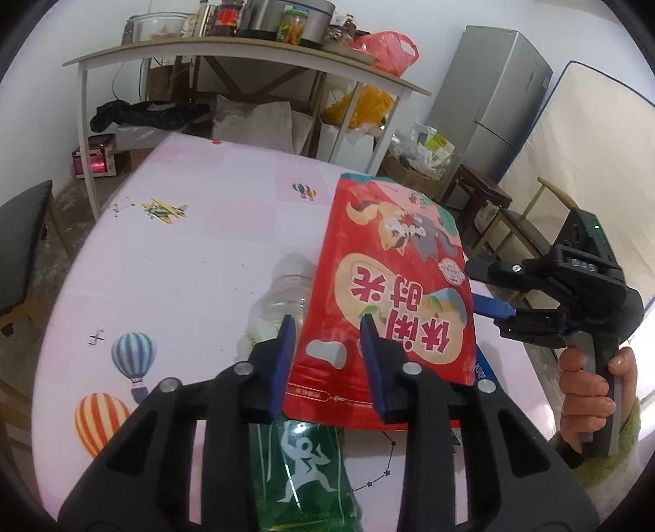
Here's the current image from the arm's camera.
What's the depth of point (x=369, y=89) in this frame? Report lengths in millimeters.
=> 1270 millimeters.
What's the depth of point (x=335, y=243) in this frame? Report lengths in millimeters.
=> 168 millimeters.
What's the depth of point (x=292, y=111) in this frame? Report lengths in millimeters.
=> 1132 millimeters.
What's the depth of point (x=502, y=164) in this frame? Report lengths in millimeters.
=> 1541 millimeters.
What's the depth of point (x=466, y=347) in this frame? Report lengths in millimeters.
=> 156 millimeters.
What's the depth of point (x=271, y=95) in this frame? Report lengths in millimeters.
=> 1290 millimeters.
